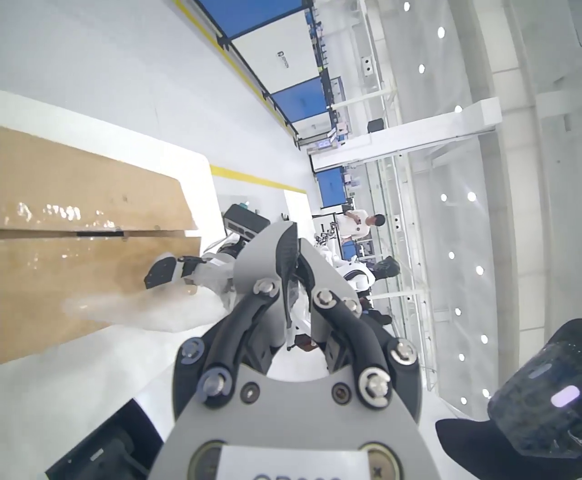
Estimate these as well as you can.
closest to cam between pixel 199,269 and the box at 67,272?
The box at 67,272
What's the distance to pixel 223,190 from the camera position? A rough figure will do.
2.1 m
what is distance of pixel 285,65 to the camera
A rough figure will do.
3.1 m
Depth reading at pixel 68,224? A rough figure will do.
0.2 m
